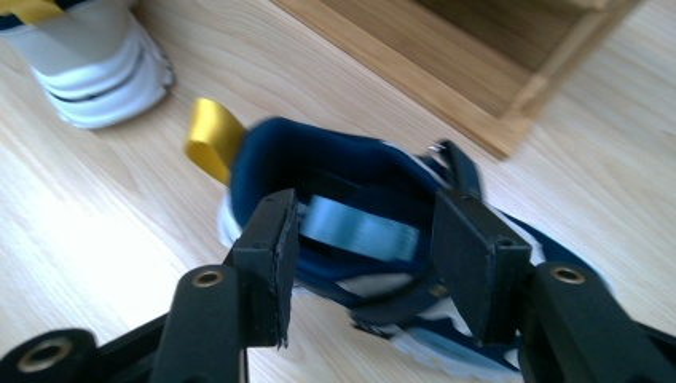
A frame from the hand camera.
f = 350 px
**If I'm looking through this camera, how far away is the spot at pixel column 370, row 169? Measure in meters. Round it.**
0.16 meters.

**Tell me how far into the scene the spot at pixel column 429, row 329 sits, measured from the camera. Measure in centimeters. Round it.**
16 centimeters.

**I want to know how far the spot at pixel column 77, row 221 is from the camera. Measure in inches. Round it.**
9 inches.

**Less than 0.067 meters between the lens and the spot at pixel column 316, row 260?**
No.

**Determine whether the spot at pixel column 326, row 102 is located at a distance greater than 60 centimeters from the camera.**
No.

